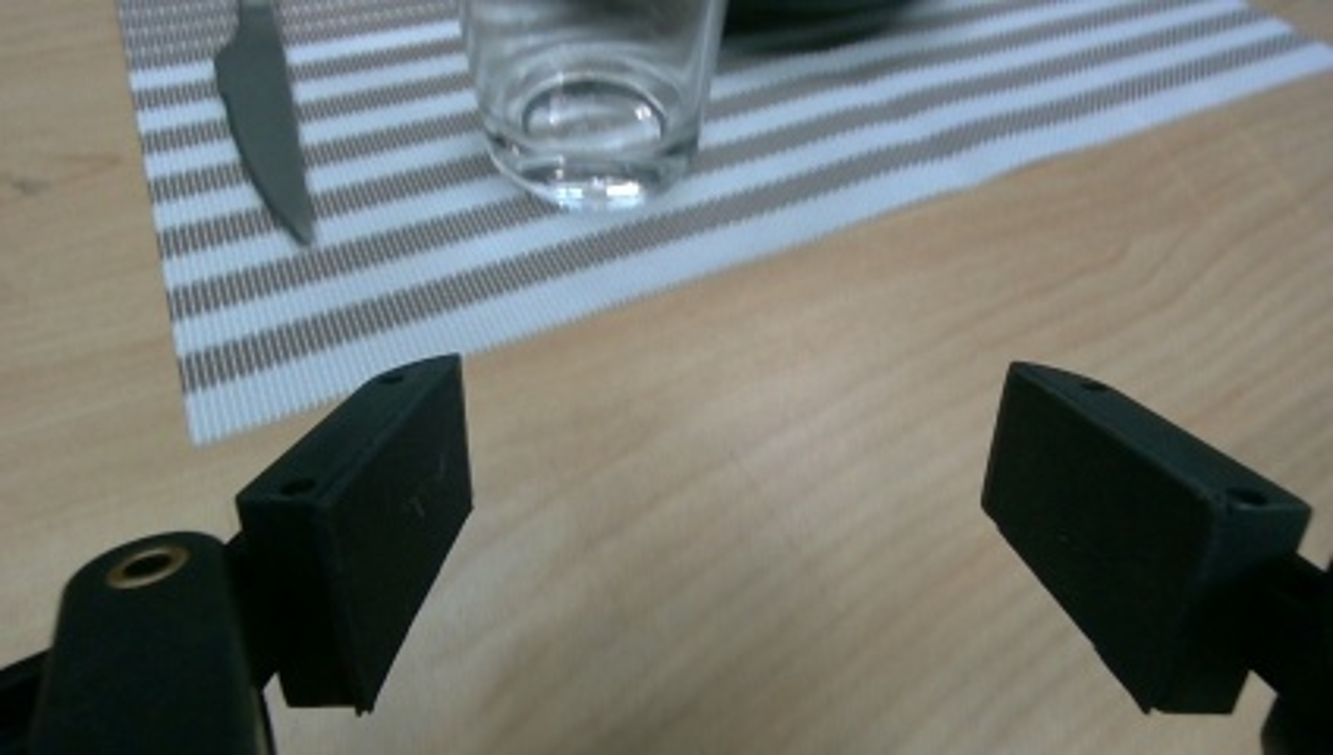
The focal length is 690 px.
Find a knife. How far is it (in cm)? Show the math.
Pixel: (265, 108)
Edge pixels: (231, 132), (295, 119)
Span in the image = sqrt((295 - 231)^2 + (132 - 119)^2) = 65 px
True span: about 1.8 cm
Distance = focal length * true span / span in the image = 690 * 1.8 / 65 = 19.1 cm
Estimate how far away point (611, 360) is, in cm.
16.5
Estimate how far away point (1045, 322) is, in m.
0.185
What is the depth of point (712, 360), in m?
0.167
